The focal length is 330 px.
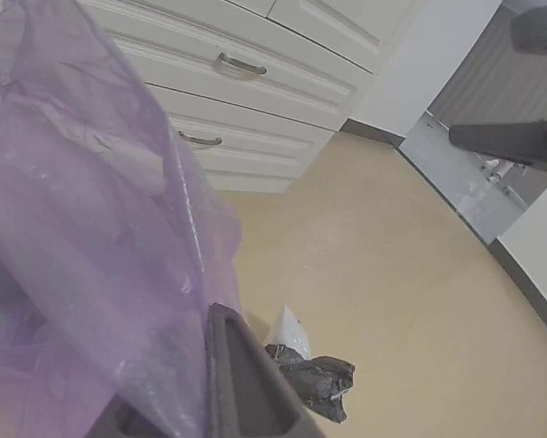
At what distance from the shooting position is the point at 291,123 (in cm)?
77.7

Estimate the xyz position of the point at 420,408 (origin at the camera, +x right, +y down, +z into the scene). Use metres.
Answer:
(0.359, 0.458, 0.748)

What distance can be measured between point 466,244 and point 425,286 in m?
0.83

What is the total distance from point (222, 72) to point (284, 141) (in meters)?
0.29

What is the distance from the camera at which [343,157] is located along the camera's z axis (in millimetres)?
1623

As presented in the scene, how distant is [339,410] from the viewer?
0.51 meters

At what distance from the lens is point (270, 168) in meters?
0.89

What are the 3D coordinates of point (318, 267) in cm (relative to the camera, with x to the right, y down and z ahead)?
(12.1, 13.0, 90.6)

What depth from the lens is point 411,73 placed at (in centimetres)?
182.3

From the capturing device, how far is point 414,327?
37.98 inches

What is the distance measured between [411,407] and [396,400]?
0.05 m

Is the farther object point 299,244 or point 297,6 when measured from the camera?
point 299,244

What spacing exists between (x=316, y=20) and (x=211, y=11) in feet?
0.74

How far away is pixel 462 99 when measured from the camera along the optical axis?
532.2cm

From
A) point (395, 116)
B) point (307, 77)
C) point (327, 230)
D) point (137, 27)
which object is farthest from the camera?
point (395, 116)

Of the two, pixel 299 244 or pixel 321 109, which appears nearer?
pixel 321 109

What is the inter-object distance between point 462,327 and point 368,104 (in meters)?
1.27

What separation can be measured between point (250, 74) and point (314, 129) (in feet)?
0.95

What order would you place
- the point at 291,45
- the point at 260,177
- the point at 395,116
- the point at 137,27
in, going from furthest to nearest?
the point at 395,116, the point at 260,177, the point at 291,45, the point at 137,27

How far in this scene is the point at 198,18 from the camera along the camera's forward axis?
1.474ft

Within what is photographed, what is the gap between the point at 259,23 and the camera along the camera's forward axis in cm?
51.3

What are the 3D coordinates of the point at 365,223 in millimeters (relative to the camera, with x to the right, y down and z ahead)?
(338, 23, 1241)

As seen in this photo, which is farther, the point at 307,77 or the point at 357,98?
the point at 357,98
